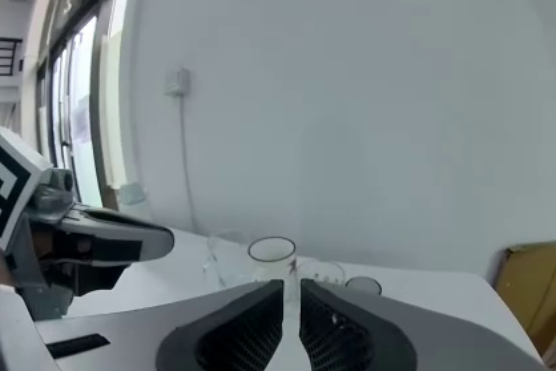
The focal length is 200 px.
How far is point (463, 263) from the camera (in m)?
0.463
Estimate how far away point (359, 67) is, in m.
0.451
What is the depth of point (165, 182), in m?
0.717
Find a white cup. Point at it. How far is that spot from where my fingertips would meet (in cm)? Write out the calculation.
Where the fingertips would meet: pixel (276, 278), depth ≈ 10.7 cm
White cup: pixel (270, 250), depth ≈ 32.9 cm
Forward = object depth − fingertip depth = 32.9 − 10.7 = 22.2 cm
Right of the fingertips ≈ -2.3 cm
Down from the fingertips ≈ 6.0 cm
Distance = √(forward² + right² + down²) = √(22.2² + (-2.3)² + 6.0²) = 23.1 cm
